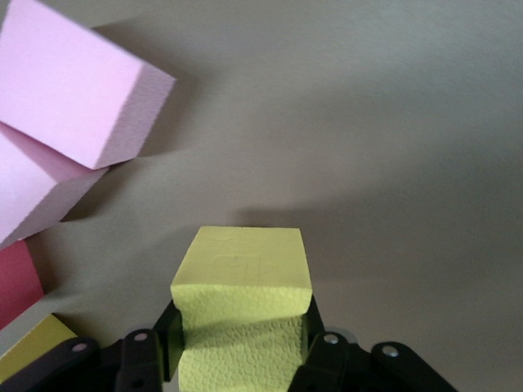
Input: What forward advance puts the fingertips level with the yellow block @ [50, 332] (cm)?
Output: 7.0
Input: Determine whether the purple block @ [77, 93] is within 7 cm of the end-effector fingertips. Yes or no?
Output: no
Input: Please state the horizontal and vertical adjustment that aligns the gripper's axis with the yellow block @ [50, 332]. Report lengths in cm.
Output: 15.2 left / 4.6 down
